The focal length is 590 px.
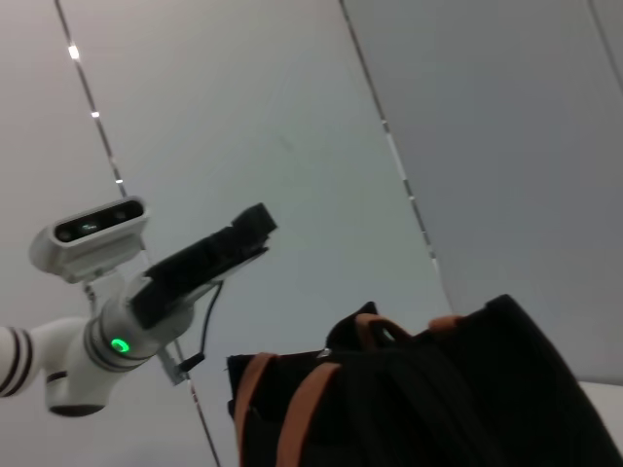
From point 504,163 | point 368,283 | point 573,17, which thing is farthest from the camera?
point 368,283

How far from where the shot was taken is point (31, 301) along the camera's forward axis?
2.411 ft

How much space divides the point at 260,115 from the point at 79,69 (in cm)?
24.5

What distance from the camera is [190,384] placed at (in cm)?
78.3

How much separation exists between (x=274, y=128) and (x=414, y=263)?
287mm

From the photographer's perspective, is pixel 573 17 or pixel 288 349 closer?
pixel 573 17

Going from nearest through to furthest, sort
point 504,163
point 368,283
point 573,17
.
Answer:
point 573,17 < point 504,163 < point 368,283

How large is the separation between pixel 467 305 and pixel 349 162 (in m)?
0.27

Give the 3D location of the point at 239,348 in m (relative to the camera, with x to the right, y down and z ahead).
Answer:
(-0.107, 0.156, 0.810)

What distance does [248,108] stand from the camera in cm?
84.9

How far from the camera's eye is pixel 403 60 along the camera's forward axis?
0.82 m

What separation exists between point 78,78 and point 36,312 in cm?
30.7

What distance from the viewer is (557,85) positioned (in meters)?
0.61

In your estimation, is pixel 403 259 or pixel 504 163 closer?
pixel 504 163

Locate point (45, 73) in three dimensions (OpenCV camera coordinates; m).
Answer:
(-0.352, -0.209, 0.768)

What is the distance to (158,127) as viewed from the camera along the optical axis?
2.635ft

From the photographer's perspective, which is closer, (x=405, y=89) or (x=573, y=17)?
(x=573, y=17)

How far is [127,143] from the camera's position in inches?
30.99

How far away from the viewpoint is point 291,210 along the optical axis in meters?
0.85

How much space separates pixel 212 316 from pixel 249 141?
0.25 m

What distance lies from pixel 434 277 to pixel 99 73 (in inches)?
21.73

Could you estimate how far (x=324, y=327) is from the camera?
84.7 centimetres

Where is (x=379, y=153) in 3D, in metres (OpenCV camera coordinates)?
(0.093, -0.125, 0.896)
